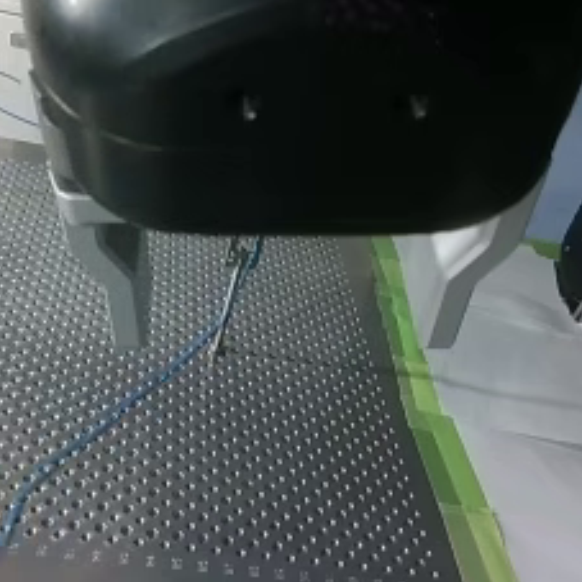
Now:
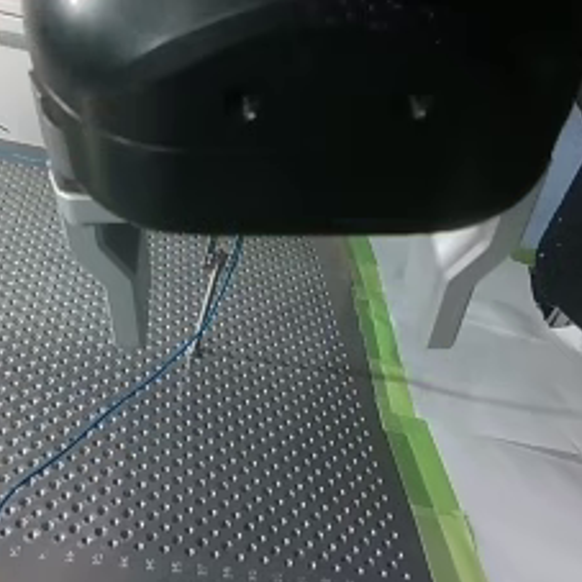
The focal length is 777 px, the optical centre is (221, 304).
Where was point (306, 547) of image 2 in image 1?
[332, 545]
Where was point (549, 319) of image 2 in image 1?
[576, 314]
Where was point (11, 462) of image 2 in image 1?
[37, 462]
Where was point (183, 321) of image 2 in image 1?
[205, 320]
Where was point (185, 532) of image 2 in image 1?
[211, 530]
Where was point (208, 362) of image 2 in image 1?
[231, 361]
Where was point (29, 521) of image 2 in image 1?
[55, 521]
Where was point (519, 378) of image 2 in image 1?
[545, 373]
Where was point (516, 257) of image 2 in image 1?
[541, 252]
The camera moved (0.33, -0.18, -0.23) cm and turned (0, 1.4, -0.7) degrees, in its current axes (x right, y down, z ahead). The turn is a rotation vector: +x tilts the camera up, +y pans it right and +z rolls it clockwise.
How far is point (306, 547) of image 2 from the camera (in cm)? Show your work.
Same point in image 1: (332, 545)
Lens distortion: small
Corrected for the turn = (332, 545) rotated by (0, -1.4, 0.7) degrees = (310, 545)
Shift in x = 310 - 306 = 4 px, too small to triangulate
Estimated depth ≈ 63.5 cm
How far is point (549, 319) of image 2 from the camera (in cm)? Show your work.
Same point in image 1: (576, 314)
Lens distortion: small
Corrected for the turn = (576, 314) rotated by (0, -1.4, 0.7) degrees = (553, 318)
Shift in x = 553 - 549 = 4 px, too small to triangulate
Estimated depth ≈ 109.6 cm
